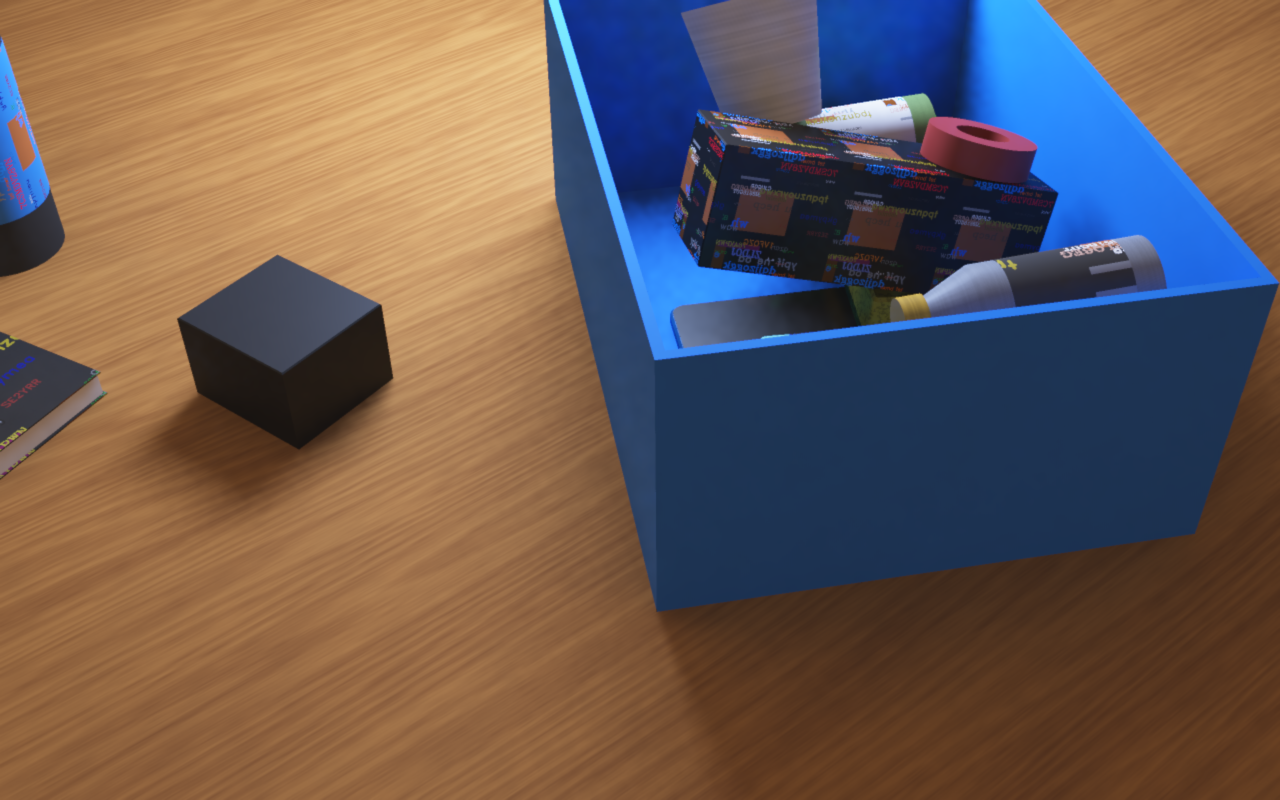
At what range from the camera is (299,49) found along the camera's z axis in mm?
1243

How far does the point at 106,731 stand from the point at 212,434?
21.5cm

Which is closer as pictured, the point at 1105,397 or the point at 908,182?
the point at 1105,397

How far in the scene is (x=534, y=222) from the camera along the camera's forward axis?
40.99 inches

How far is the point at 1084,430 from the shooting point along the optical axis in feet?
2.408

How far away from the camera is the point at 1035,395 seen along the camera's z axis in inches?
28.02

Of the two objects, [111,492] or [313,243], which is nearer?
[111,492]

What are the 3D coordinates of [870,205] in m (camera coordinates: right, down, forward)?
(0.130, -0.110, 0.828)

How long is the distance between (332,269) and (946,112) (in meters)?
0.455

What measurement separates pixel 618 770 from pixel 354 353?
1.029ft

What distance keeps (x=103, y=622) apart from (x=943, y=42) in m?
0.670

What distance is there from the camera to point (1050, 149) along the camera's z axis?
91.2 centimetres

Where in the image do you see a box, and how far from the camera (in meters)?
(844, 207), 0.826 meters

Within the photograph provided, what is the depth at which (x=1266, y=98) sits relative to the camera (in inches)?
45.66

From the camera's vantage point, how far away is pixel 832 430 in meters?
0.703

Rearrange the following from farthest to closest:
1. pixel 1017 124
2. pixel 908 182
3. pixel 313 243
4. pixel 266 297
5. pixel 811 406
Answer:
pixel 313 243 > pixel 1017 124 > pixel 266 297 > pixel 908 182 > pixel 811 406

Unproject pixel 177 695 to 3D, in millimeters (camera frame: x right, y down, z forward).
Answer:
(-230, 147, 729)

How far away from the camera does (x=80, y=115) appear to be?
1.164m
